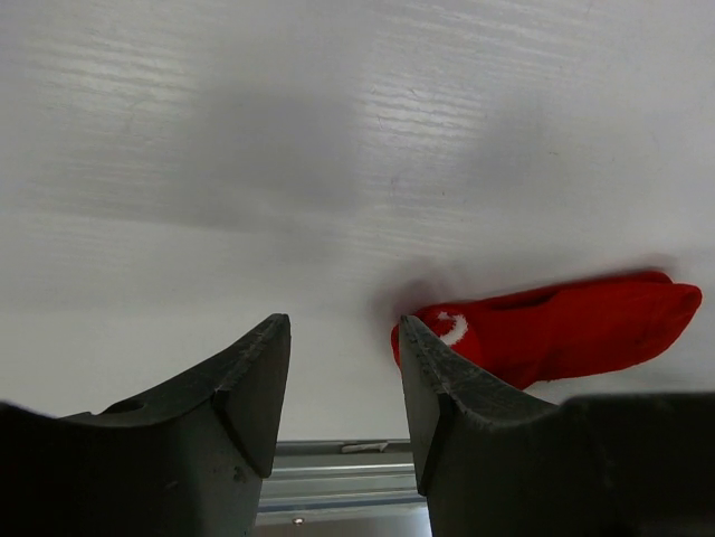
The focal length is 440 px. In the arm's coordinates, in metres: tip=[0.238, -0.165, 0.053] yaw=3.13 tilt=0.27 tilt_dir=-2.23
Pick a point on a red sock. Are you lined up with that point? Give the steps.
Red sock: pixel (559, 336)
Where the gripper would land: (329, 248)
Gap right in the picture ≈ 0.119 m
Gap up in the picture ≈ -0.067 m
Picture right, in the arm's axes = (cos(yaw), sin(yaw)) = (cos(3.13), sin(3.13)) = (-1.000, 0.012)
Picture up, in the arm's axes = (-sin(yaw), cos(yaw)) = (-0.012, -1.000)
Move = gap right * picture right + gap up * picture up = 0.119 * (-1.000, 0.012) + (-0.067) * (-0.012, -1.000) = (-0.118, 0.068) m
New position = tip + move = (0.238, -0.165) + (-0.118, 0.068) = (0.120, -0.097) m
Distance to move = sqrt((-0.118)^2 + 0.068^2) = 0.136 m
Lined up (within 0.02 m)? 0.136 >= 0.02, so no
